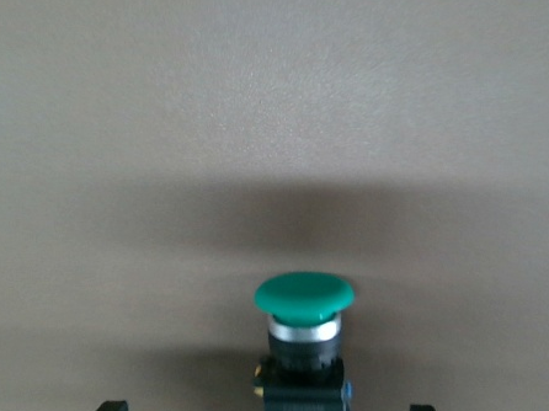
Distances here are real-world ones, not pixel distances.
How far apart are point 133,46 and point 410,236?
137 mm

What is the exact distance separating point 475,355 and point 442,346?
0.049ft

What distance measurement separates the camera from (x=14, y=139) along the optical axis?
211 mm

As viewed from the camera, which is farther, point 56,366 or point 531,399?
point 56,366

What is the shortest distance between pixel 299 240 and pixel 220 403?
8.4 centimetres

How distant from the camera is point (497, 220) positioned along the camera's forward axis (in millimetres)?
189

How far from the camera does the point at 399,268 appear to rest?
19.7 cm

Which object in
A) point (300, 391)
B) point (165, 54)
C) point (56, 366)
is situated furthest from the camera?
point (56, 366)

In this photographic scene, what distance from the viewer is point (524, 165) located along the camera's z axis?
18.6cm

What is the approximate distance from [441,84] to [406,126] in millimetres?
21

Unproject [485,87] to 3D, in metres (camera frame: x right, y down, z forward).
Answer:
(0.083, -0.046, 0.185)

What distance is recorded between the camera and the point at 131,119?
0.670ft

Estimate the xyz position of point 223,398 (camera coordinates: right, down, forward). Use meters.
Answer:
(-0.023, 0.088, 0.212)

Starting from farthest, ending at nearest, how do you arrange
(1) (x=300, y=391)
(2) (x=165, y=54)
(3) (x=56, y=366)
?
(3) (x=56, y=366)
(2) (x=165, y=54)
(1) (x=300, y=391)

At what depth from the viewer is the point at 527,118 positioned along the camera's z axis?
0.605 ft

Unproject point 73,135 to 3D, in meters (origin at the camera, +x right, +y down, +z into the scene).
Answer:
(-0.084, -0.029, 0.208)

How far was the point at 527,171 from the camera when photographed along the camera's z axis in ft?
0.611

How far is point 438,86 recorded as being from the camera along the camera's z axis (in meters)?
0.188

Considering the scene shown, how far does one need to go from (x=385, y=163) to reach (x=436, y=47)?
0.158 feet

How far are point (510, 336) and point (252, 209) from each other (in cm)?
12.2

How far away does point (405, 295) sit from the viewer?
0.198m

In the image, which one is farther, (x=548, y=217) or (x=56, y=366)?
(x=56, y=366)

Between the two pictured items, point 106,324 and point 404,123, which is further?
point 106,324
